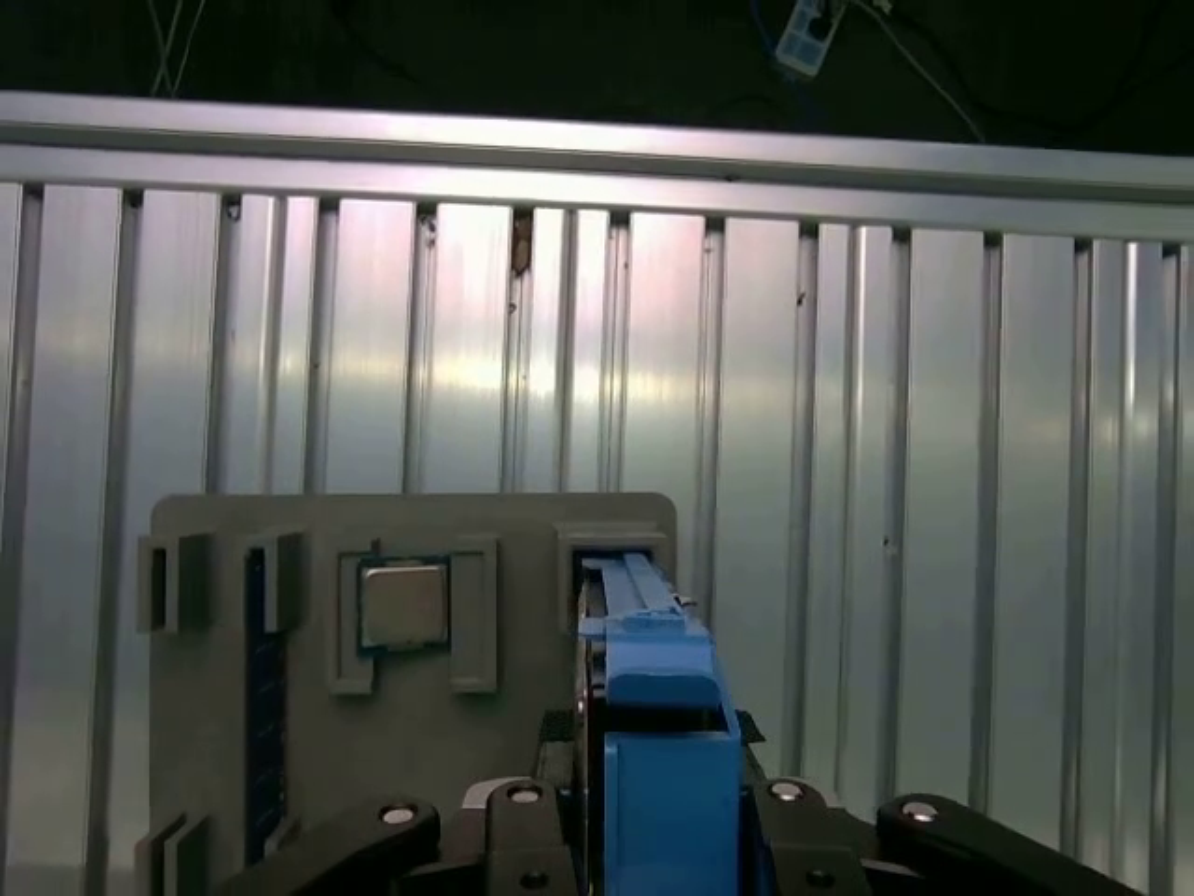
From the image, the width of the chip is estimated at 0.032 meters.
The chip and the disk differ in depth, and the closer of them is the disk.
